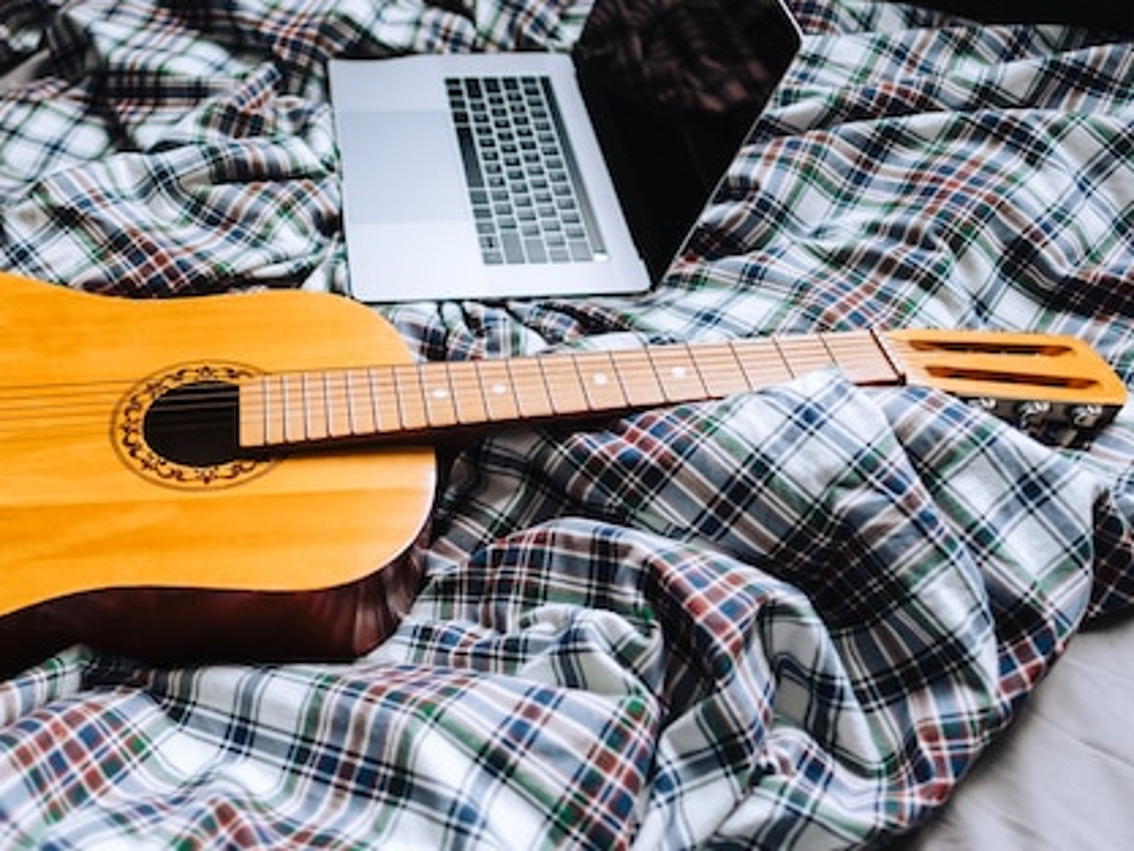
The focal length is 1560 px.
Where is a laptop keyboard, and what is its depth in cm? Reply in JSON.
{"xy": [520, 172], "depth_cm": 120.2}
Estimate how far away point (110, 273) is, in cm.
108.2
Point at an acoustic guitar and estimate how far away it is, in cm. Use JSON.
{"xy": [145, 477], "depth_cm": 90.4}
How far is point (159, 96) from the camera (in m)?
1.259
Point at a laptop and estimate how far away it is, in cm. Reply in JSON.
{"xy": [569, 120], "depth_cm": 125.0}
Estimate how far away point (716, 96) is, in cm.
107.9
